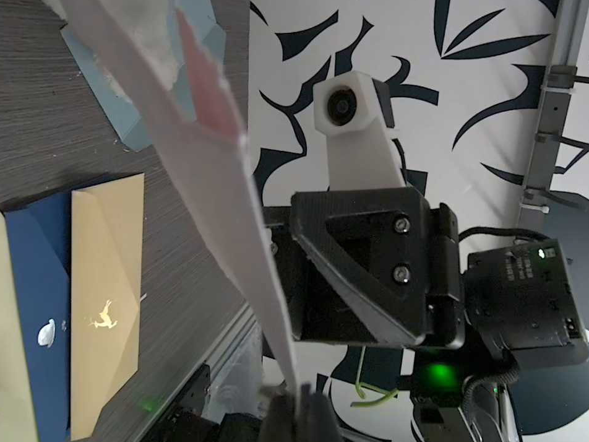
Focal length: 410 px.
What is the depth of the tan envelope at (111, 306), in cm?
35.0
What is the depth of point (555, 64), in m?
0.55
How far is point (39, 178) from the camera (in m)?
0.33
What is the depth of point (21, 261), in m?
0.32
